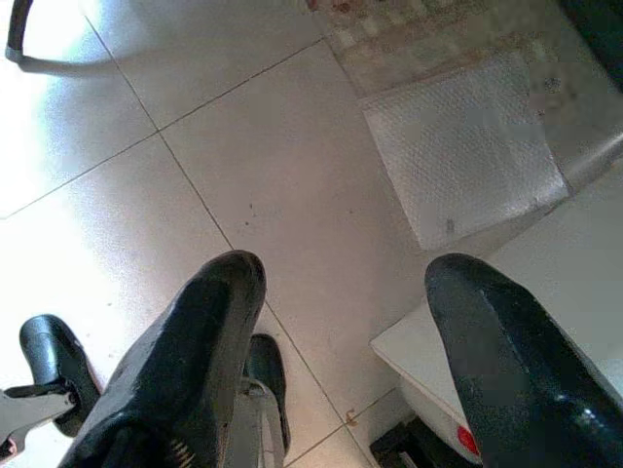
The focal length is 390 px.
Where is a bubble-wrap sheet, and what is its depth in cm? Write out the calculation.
Pixel: (461, 143)
Opposite edges: (441, 81), (496, 222)
Span in pixels = √((496 - 441)² + (222 - 81)²) = 151 px
Actual span ≈ 26.9 cm
Depth = focal length × actual span / span in pixels = 390 × 26.9 / 151 = 69.5 cm
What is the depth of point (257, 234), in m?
0.641
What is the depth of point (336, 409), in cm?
65.0
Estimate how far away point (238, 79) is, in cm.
65.0
